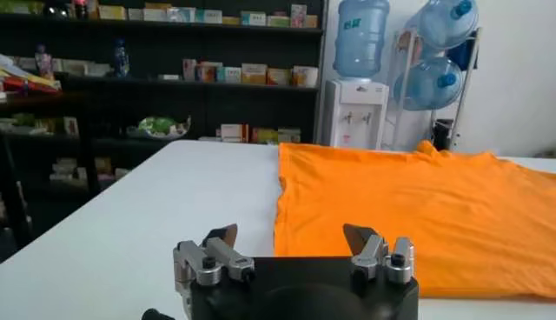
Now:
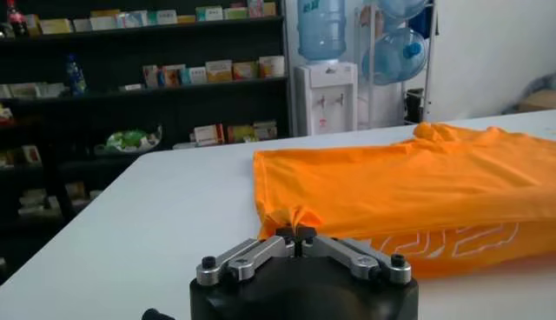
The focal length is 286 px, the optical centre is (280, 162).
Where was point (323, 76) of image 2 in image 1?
[353, 93]
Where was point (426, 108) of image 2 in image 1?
[454, 140]
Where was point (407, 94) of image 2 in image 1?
[435, 123]
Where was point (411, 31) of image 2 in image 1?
[448, 61]
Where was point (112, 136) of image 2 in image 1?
[144, 120]
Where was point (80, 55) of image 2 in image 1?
[129, 41]
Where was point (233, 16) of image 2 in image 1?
[275, 24]
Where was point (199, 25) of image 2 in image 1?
[241, 28]
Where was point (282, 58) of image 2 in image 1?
[316, 70]
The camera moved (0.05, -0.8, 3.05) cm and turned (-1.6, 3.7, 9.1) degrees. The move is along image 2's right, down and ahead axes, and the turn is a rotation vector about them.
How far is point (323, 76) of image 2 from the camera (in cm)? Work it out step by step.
Match in image 1: (353, 93)
Lens distortion: small
With the camera's turn undone = (353, 93) rotated by (1.6, -3.7, -9.1) degrees = (322, 76)
Shift in x = 322 − 323 = -1 px, too small to triangulate
Estimated depth ≈ 149.8 cm
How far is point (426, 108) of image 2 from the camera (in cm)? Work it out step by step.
Match in image 1: (454, 140)
Lens distortion: small
With the camera's turn undone = (454, 140) rotated by (1.6, -3.7, -9.1) degrees = (424, 108)
Shift in x = 424 − 426 = -2 px, too small to triangulate
Estimated depth ≈ 167.3 cm
